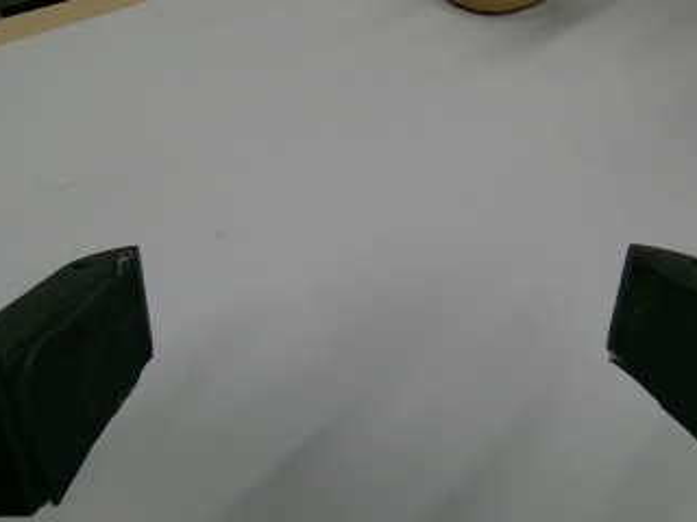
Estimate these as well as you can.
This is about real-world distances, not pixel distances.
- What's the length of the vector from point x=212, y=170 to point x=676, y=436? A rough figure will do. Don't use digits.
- eighteen centimetres
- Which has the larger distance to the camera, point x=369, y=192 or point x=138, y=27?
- point x=138, y=27
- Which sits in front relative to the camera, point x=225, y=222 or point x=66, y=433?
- point x=66, y=433
